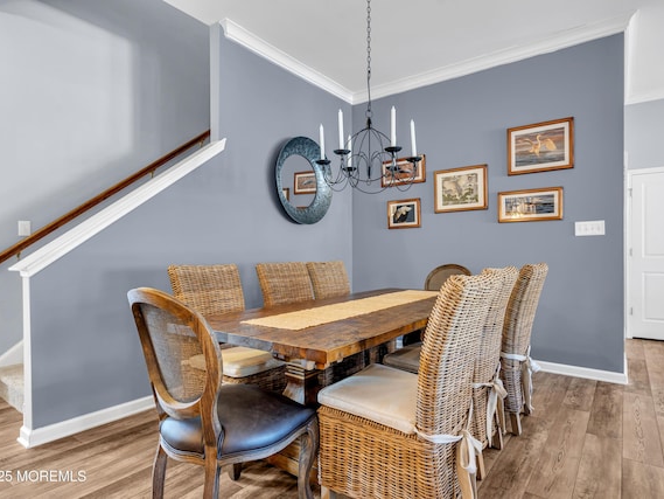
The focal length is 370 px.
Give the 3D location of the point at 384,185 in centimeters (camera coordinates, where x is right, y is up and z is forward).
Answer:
(57, 70, 405)

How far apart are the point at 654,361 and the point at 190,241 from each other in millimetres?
4176

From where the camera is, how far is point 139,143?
11.6 feet

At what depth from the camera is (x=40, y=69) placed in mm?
2989

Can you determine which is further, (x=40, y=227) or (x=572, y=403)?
(x=40, y=227)

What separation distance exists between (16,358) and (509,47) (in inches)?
186

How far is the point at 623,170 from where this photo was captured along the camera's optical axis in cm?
281

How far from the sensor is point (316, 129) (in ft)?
12.8

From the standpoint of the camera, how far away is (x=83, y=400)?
222 centimetres

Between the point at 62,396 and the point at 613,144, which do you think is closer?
the point at 62,396

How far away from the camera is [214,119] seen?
2971 millimetres

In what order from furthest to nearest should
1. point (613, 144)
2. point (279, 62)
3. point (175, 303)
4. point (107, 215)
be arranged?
point (279, 62), point (613, 144), point (107, 215), point (175, 303)

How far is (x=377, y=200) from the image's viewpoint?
4.17 metres

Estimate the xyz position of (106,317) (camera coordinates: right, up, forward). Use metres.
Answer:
(-1.38, -0.42, 2.34)

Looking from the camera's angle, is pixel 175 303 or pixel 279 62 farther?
pixel 279 62

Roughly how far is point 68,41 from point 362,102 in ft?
9.03

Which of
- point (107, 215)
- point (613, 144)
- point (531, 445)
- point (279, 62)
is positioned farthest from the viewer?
point (279, 62)

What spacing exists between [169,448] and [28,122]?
296cm

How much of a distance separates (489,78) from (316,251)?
2327mm

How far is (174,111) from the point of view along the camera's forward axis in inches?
148

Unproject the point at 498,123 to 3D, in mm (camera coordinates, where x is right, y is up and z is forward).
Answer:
(1527, 1151, 3373)

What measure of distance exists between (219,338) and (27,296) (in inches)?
50.1

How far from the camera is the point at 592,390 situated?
8.78ft
